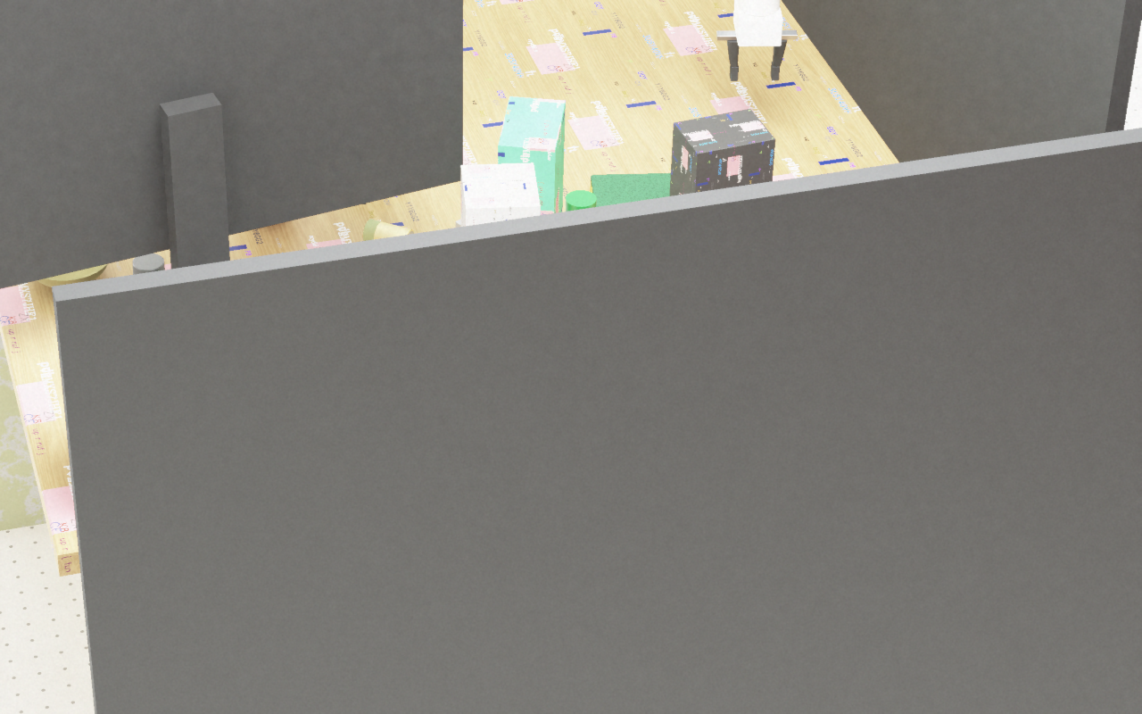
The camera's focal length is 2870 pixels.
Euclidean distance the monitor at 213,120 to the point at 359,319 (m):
0.66
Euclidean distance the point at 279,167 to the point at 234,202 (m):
0.06
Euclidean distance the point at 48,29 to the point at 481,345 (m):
0.68
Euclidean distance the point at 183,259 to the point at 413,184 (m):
0.26
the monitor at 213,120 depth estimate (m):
2.81
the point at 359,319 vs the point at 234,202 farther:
point at 234,202
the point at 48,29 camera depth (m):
2.70
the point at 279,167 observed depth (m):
2.91
